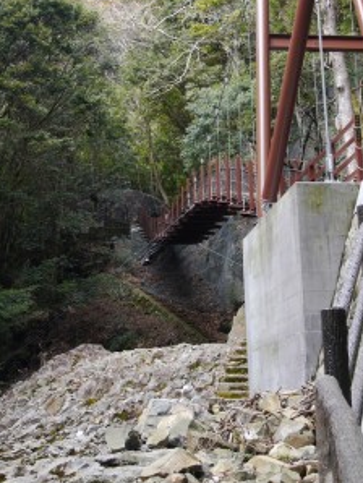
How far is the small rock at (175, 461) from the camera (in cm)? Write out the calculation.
Edges: (142, 469), (202, 463)
Physical size ≈ 37.2 cm
Apparent size = √((202 − 142)² + (469 − 463)²) = 60 px
Focal length ≈ 770 px
Depth = focal length × physical size ÷ apparent size = 770 × 37.2 ÷ 60 = 477.4 cm
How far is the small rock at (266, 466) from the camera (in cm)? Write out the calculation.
Edges: (246, 465), (286, 465)
Physical size ≈ 22.2 cm
Apparent size = 286 − 246 = 40 px
Depth = focal length × physical size ÷ apparent size = 770 × 22.2 ÷ 40 = 427.4 cm
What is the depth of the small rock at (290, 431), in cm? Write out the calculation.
Edges: (273, 437), (312, 434)
Physical size ≈ 24.9 cm
Apparent size = √((312 − 273)² + (437 − 434)²) = 39 px
Depth = focal length × physical size ÷ apparent size = 770 × 24.9 ÷ 39 = 491.6 cm
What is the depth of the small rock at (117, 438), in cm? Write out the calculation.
Edges: (104, 437), (129, 437)
Physical size ≈ 20.1 cm
Apparent size = 129 − 104 = 25 px
Depth = focal length × physical size ÷ apparent size = 770 × 20.1 ÷ 25 = 619.1 cm
